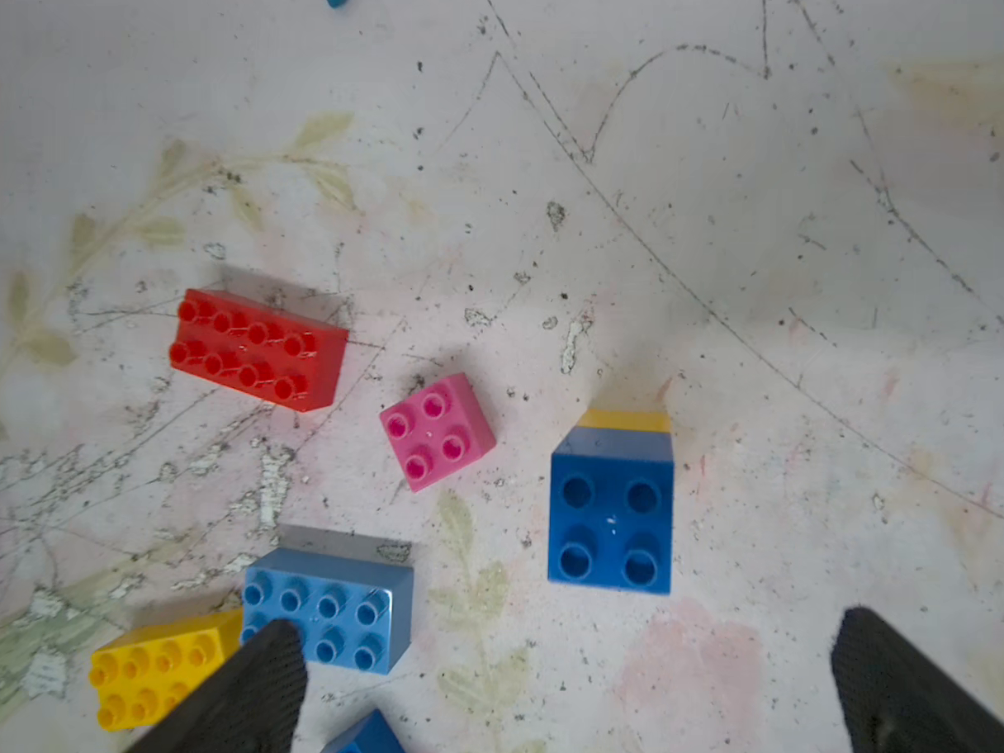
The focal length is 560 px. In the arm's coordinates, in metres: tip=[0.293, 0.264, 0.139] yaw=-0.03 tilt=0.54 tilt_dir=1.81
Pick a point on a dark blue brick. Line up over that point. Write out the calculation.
Dark blue brick: at (611, 476)
Going straight down, the gripper lands at: (595, 556)
Error right in the picture ≈ 0.004 m
Error up in the picture ≈ 0.019 m
Picture right, in the arm's axes = (cos(yaw), sin(yaw)) = (cos(-0.03), sin(-0.03)) = (1.000, -0.030)
Picture up, in the arm's axes = (-sin(yaw), cos(yaw)) = (0.030, 1.000)
Move = error right * picture right + error up * picture up = 0.004 * (1.000, -0.030) + 0.019 * (0.030, 1.000) = (0.005, 0.019) m
Target = tip + move = (0.293, 0.264) + (0.005, 0.019) = (0.298, 0.283) m
Distance to move = sqrt(0.005^2 + 0.019^2) = 0.01965 m
Lined up already (within 0.02 m)? 0.01965 < 0.02, so yes
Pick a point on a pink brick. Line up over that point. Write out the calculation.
Pink brick: at (441, 435)
Going straight down, the gripper lands at: (595, 556)
Error right in the picture ≈ -0.065 m
Error up in the picture ≈ 0.020 m
Picture right, in the arm's axes = (cos(yaw), sin(yaw)) = (cos(-0.03), sin(-0.03)) = (1.000, -0.030)
Picture up, in the arm's axes = (-sin(yaw), cos(yaw)) = (0.030, 1.000)
Move = error right * picture right + error up * picture up = -0.065 * (1.000, -0.030) + 0.020 * (0.030, 1.000) = (-0.064, 0.022) m
Target = tip + move = (0.293, 0.264) + (-0.064, 0.022) = (0.229, 0.286) m
Distance to move = sqrt((-0.064)^2 + 0.022^2) = 0.068 m
Lined up already (within 0.02 m)? 0.068 >= 0.02, so no
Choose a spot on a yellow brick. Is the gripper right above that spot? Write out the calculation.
Yellow brick: at (149, 669)
Going straight down, the gripper lands at: (595, 556)
Error right in the picture ≈ -0.193 m
Error up in the picture ≈ -0.075 m
Picture right, in the arm's axes = (cos(yaw), sin(yaw)) = (cos(-0.03), sin(-0.03)) = (1.000, -0.030)
Picture up, in the arm's axes = (-sin(yaw), cos(yaw)) = (0.030, 1.000)
Move = error right * picture right + error up * picture up = -0.193 * (1.000, -0.030) + (-0.075) * (0.030, 1.000) = (-0.195, -0.069) m
Target = tip + move = (0.293, 0.264) + (-0.195, -0.069) = (0.098, 0.195) m
Distance to move = sqrt((-0.195)^2 + (-0.069)^2) = 0.207 m
Lined up (within 0.02 m)? 0.207 >= 0.02, so no
